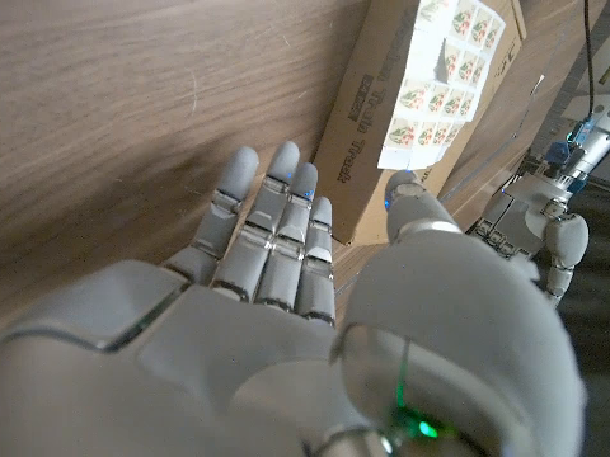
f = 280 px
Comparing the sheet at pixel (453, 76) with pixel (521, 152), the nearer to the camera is the sheet at pixel (453, 76).
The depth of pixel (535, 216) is 41 cm.
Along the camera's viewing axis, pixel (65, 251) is 16 cm out.
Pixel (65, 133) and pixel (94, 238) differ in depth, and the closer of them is pixel (65, 133).
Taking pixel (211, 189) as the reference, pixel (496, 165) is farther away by 54 cm.
